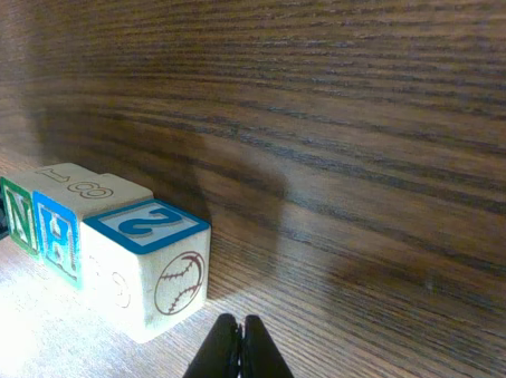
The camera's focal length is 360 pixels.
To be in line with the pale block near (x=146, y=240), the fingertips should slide 25 mm to the left.
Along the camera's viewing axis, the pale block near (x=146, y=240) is 103 mm out.
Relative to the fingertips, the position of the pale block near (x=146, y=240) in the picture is higher.
